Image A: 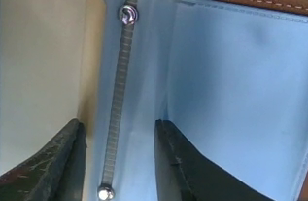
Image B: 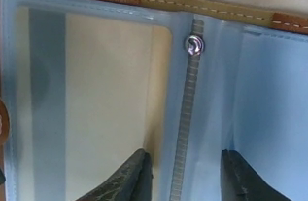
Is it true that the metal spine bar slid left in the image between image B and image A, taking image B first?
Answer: yes
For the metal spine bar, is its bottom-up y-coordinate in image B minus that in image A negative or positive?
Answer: negative
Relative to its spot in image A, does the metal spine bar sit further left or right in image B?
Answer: right
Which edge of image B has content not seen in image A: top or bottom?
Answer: top
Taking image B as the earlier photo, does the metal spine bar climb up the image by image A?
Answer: yes
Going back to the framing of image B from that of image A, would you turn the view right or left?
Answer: left
